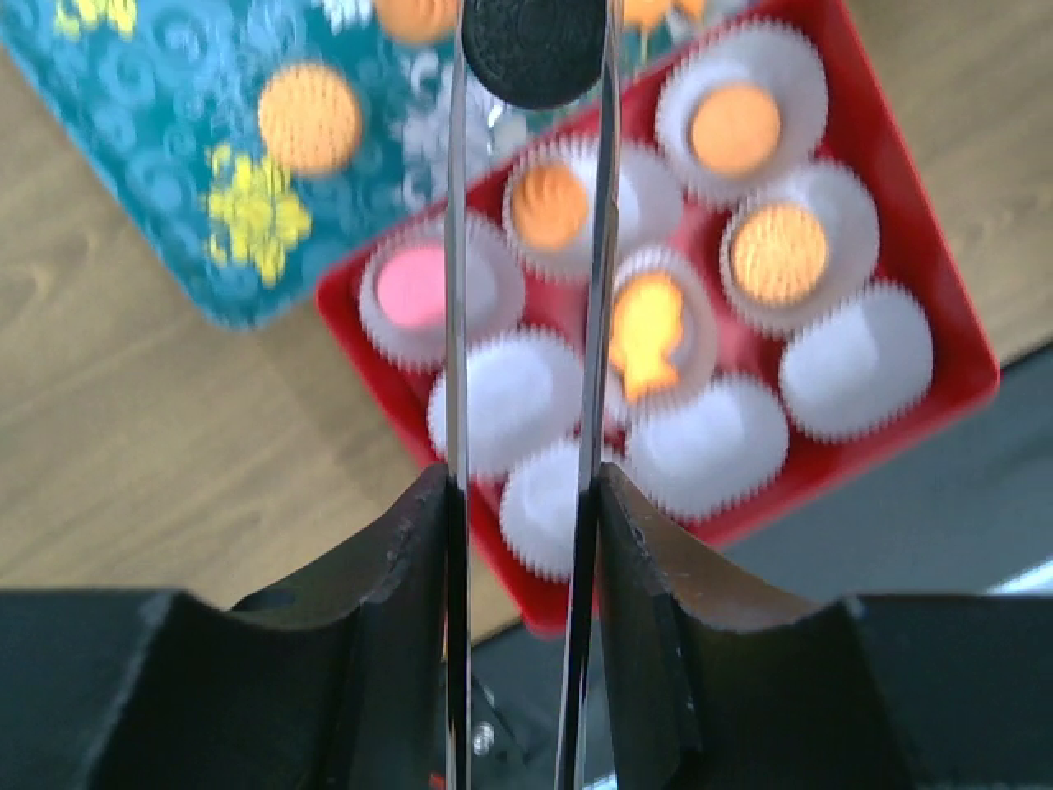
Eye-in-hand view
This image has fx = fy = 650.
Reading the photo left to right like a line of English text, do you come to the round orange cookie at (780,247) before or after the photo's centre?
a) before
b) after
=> b
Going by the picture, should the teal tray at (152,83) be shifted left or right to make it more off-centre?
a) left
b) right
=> a
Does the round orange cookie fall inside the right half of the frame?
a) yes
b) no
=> a
